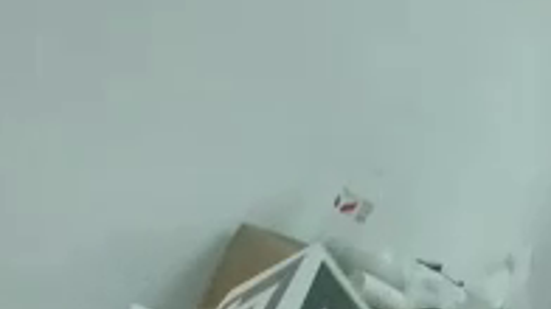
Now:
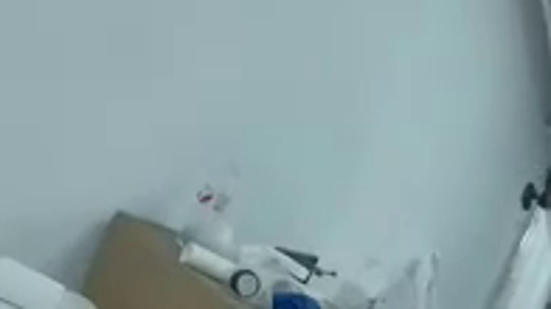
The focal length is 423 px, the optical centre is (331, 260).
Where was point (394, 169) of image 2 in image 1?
[504, 163]
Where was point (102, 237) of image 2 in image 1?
[223, 254]
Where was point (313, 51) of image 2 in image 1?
[443, 32]
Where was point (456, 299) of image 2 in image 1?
[538, 295]
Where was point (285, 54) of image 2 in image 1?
[417, 35]
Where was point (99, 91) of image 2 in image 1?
[223, 75]
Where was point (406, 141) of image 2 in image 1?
[516, 132]
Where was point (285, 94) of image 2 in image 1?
[415, 80]
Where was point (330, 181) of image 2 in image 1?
[448, 178]
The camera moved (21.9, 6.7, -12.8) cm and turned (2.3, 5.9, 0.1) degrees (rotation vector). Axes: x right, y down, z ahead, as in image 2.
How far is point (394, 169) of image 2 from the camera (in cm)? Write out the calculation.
Match in image 1: (504, 163)
Lens distortion: too large to triangulate
Depth ~ 164.5 cm
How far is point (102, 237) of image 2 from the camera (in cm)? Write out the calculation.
Match in image 1: (223, 254)
Lens distortion: too large to triangulate
Depth ~ 85.8 cm
